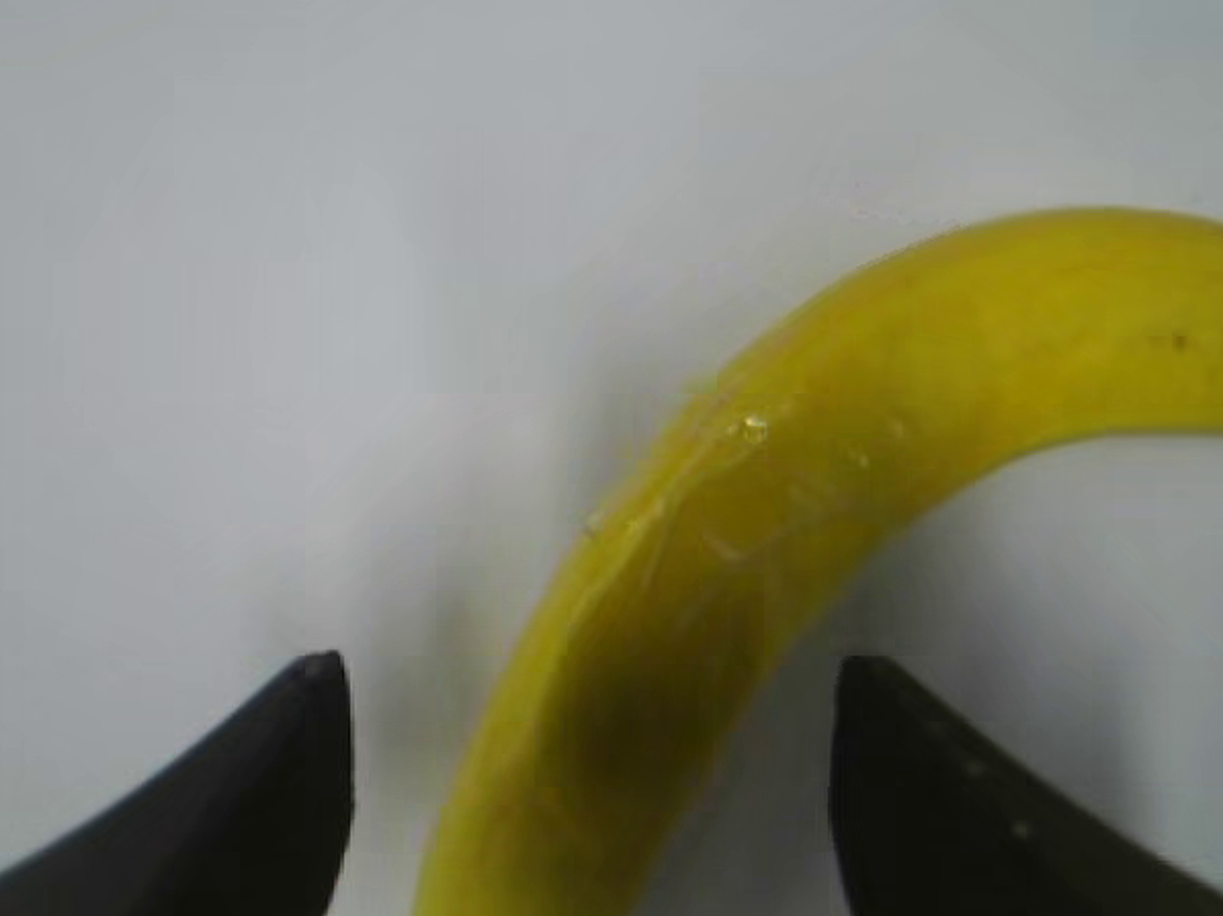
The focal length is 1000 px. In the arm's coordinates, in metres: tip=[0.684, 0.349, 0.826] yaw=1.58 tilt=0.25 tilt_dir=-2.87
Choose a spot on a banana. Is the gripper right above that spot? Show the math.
Banana: at (773, 556)
Going straight down, the gripper lands at: (599, 677)
Gap right in the picture ≈ 0.024 m
Gap up in the picture ≈ 0.017 m
Picture right, in the arm's axes = (cos(yaw), sin(yaw)) = (cos(1.58), sin(1.58)) = (-0.009, 1.000)
Picture up, in the arm's axes = (-sin(yaw), cos(yaw)) = (-1.000, -0.009)
Move = gap right × picture right + gap up × picture up = 0.024 × (-0.009, 1.000) + 0.017 × (-1.000, -0.009) = (-0.017, 0.024) m
New position = tip + move = (0.684, 0.349) + (-0.017, 0.024) = (0.667, 0.373) m
Distance to move = √((-0.017)² + 0.024²) = 0.029 m
Lined up (within 0.02 m)? 0.029 ≥ 0.02, so no
